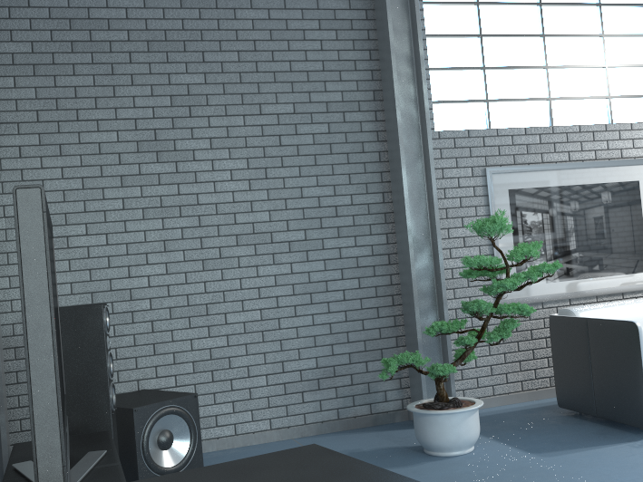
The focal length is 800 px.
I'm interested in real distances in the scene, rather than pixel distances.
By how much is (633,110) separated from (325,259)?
9.71 feet

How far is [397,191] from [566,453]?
1.99 meters

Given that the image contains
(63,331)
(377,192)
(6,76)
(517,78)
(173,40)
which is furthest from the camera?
(517,78)

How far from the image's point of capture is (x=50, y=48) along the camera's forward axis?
4.97 m

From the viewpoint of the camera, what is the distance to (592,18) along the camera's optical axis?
6442 mm

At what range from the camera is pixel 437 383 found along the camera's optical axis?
4669mm

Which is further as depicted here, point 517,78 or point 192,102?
point 517,78

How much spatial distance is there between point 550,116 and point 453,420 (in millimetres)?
2849

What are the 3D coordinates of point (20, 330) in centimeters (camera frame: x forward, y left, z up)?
(484, 182, -54)

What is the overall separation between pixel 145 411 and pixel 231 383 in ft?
3.13

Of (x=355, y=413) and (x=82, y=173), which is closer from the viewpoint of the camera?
(x=82, y=173)

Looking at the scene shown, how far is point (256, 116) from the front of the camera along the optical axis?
17.6ft

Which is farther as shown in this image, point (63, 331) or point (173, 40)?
point (173, 40)

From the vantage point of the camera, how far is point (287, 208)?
212 inches

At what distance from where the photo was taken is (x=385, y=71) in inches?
215

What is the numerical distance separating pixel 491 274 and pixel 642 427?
1.21m

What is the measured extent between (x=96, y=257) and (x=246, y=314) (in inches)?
40.2

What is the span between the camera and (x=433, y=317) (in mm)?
5446

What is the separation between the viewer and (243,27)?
536 cm

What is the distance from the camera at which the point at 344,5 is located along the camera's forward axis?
559 centimetres

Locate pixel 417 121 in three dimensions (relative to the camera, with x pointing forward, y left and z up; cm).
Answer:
(548, -65, 81)

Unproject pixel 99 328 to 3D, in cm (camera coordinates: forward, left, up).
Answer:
(386, 107, -42)

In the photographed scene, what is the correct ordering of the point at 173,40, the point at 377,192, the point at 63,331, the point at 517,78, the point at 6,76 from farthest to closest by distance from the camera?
1. the point at 517,78
2. the point at 377,192
3. the point at 173,40
4. the point at 6,76
5. the point at 63,331
